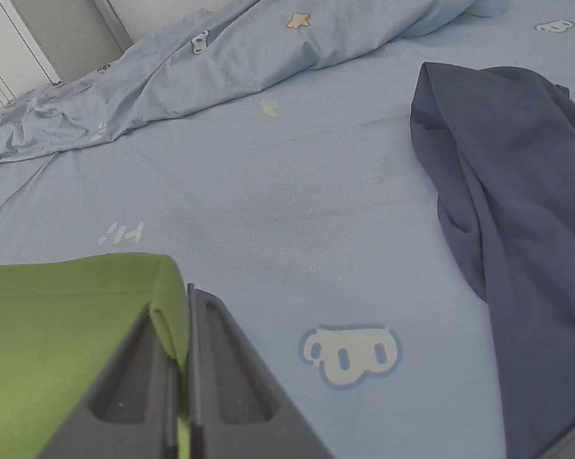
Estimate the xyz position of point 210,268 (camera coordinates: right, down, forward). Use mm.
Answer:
(-56, 31, 245)

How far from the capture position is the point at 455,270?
0.198 m

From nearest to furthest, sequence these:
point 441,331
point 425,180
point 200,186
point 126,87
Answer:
1. point 441,331
2. point 425,180
3. point 200,186
4. point 126,87

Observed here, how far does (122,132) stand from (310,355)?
0.429 m

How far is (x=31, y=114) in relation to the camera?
0.556 metres

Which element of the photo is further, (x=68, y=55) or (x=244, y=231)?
(x=68, y=55)

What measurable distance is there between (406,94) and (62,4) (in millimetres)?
1432

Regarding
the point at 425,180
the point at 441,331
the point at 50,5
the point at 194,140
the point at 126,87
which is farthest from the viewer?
the point at 50,5

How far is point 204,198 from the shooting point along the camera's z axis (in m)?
0.299

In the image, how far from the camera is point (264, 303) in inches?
8.57

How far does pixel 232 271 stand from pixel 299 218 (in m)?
0.064

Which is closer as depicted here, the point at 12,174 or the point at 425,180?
the point at 425,180

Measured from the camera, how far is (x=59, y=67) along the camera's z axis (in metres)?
0.909

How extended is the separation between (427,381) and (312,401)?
5.8cm

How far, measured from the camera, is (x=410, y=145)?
0.884 feet

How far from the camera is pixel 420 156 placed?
250 mm

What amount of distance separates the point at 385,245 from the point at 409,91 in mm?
180

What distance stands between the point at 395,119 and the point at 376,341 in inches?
7.87

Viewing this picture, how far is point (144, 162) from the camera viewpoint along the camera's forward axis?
37.2 centimetres

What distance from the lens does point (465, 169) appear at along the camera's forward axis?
21.0 cm

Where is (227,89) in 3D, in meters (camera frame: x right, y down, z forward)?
(-0.076, -0.191, 0.411)

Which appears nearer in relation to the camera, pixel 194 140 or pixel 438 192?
pixel 438 192

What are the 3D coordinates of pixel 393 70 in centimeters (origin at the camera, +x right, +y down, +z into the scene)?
(13.0, -16.9, 34.6)
